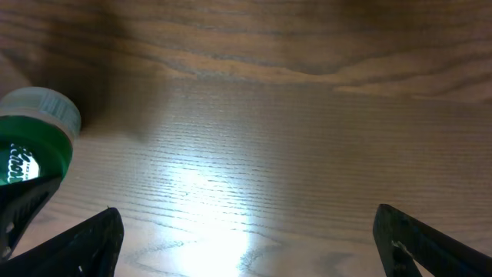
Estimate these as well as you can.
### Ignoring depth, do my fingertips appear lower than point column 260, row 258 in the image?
No.

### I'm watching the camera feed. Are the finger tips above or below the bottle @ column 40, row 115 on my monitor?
Below.

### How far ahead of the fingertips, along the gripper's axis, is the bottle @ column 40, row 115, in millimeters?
About 126 millimeters.

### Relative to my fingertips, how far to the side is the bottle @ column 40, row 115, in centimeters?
Left 17.4 centimeters.

